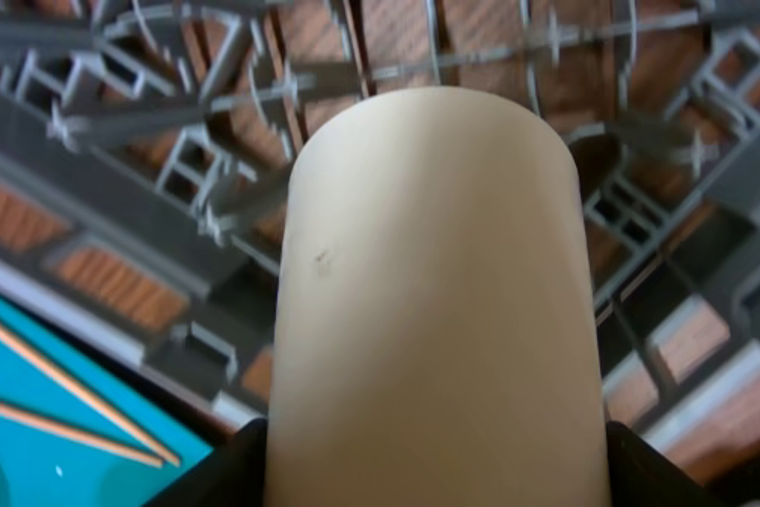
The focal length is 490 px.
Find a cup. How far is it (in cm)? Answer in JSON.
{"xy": [432, 287], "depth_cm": 7.3}
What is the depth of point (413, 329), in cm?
7.1
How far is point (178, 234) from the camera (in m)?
0.229
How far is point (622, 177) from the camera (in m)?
0.226
